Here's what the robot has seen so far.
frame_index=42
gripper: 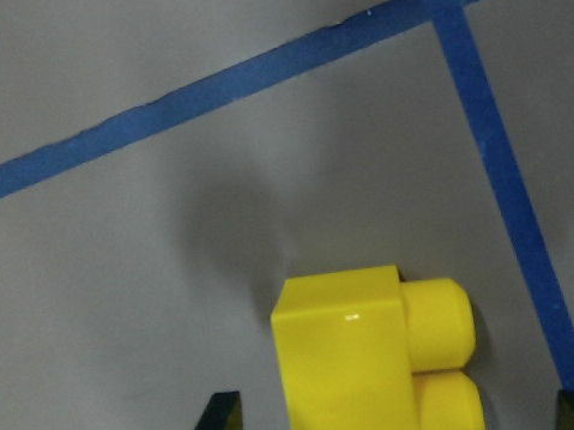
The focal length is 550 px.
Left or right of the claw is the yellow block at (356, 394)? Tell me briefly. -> Left.
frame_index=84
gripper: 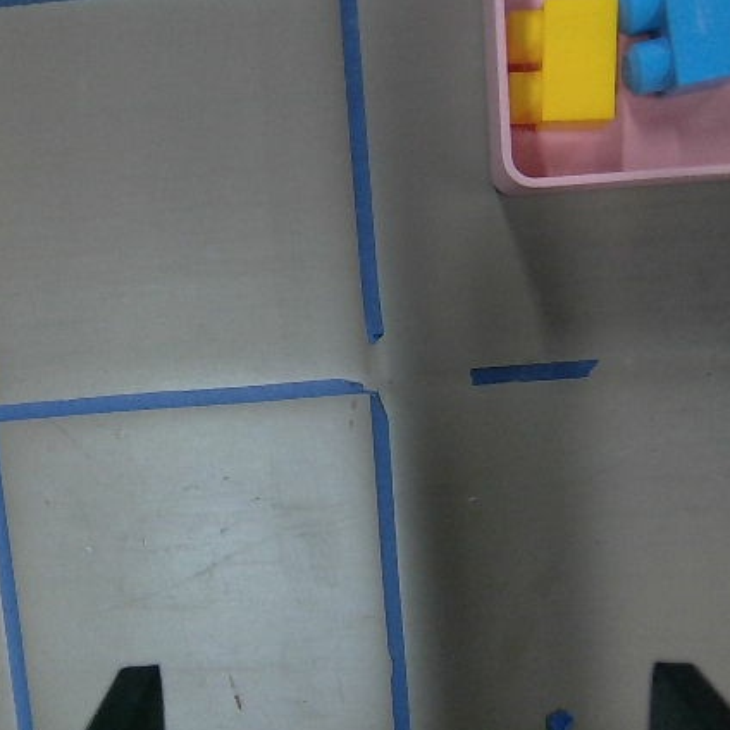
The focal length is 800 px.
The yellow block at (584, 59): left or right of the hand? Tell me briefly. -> Confirmed: right.
